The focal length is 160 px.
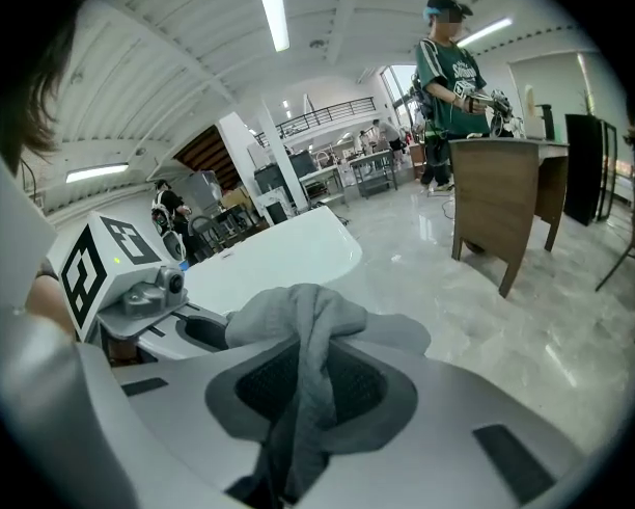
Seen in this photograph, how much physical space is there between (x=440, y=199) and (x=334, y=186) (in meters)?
1.88

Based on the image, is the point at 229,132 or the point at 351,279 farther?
the point at 229,132

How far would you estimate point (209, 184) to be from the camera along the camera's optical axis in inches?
111.41

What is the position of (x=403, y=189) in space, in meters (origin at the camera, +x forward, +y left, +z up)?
(2.598, -1.581, 1.211)

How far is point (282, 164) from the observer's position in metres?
2.58

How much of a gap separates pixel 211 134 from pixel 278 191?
2288 millimetres

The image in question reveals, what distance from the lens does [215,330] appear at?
13.2 centimetres

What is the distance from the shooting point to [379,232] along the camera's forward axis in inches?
62.24

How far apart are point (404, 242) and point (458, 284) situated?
61.6 cm

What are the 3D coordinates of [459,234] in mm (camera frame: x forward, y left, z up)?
(753, -848, 128)

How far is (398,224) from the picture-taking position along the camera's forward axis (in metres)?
1.56

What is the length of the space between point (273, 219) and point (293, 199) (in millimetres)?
745

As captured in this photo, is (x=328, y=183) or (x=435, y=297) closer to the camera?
(x=435, y=297)

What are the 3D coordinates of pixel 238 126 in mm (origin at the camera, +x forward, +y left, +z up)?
(3143, 2018, 3305)

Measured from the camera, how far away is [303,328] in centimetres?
9.4

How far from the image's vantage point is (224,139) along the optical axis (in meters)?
2.43

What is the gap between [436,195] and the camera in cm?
185.0

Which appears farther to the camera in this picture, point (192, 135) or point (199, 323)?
point (192, 135)

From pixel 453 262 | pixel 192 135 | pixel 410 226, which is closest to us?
pixel 453 262

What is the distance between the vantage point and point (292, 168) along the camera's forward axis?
263.2 centimetres

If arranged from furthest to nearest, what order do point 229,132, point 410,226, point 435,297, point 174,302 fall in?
point 229,132 > point 410,226 > point 435,297 > point 174,302

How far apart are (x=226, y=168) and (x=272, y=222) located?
262.2 centimetres
